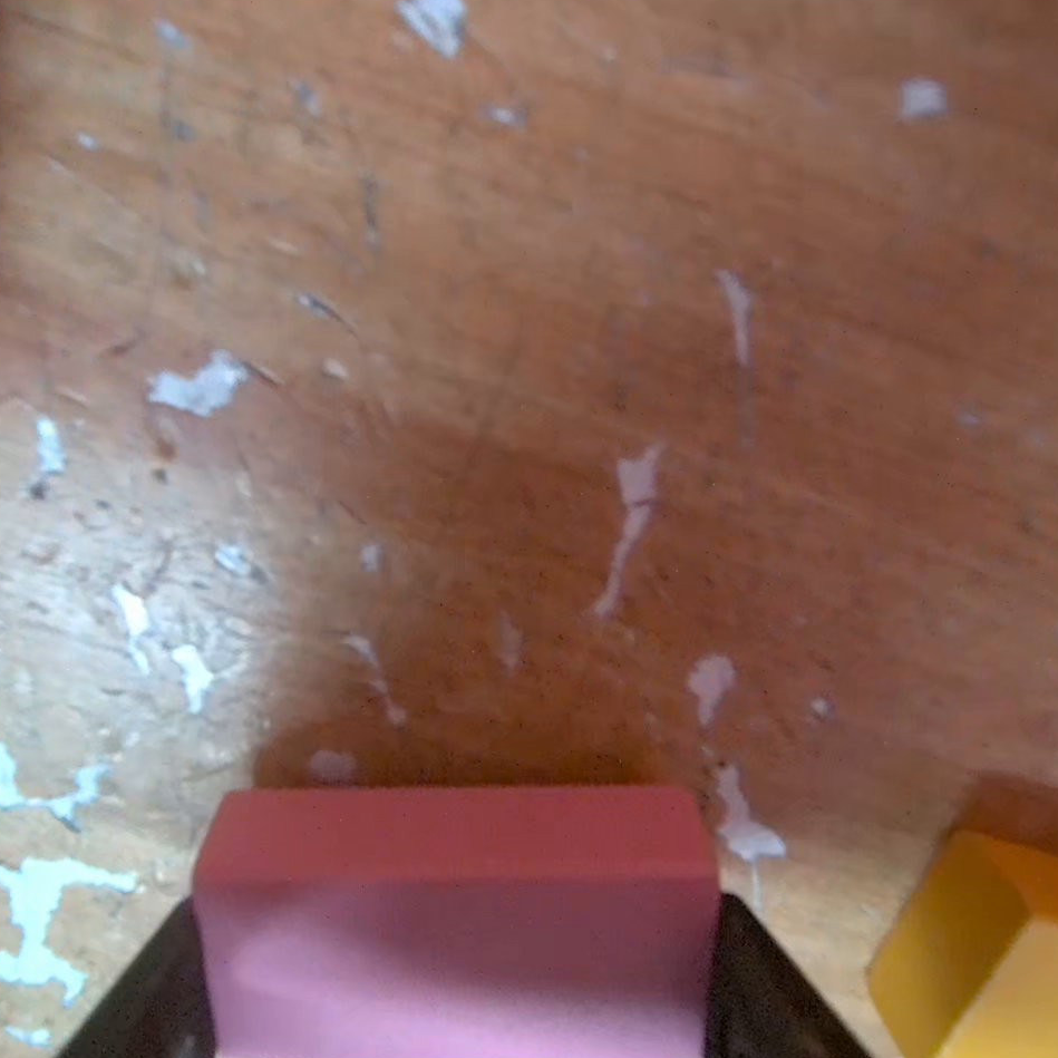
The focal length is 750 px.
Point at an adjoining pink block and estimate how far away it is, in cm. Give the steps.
Location: (419, 924)
Edge pixels: (199, 926), (716, 926)
Apparent size = 716 - 199 = 517 px
True size ≈ 5.9 cm
Distance = focal length · true size / apparent size = 750 · 5.9 / 517 = 8.6 cm
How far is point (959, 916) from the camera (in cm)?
10.4
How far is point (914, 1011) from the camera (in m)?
0.107
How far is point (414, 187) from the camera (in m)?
0.084
